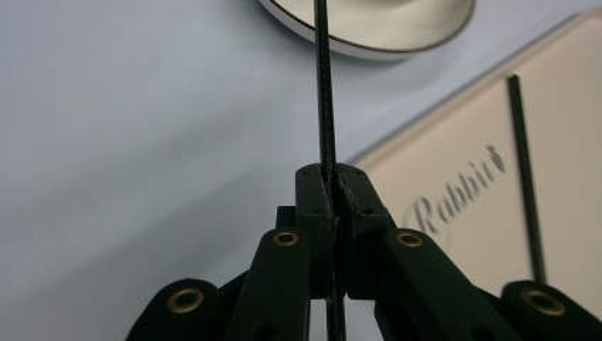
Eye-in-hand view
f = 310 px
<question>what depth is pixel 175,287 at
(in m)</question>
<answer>0.060 meters</answer>
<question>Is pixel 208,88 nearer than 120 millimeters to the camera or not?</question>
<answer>no</answer>
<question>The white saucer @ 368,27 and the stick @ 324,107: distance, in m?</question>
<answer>0.155 meters</answer>
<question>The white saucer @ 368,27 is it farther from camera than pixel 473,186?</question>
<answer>yes</answer>
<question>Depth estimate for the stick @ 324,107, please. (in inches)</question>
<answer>4.2 inches</answer>
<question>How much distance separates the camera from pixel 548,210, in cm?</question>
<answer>20.2 centimeters</answer>
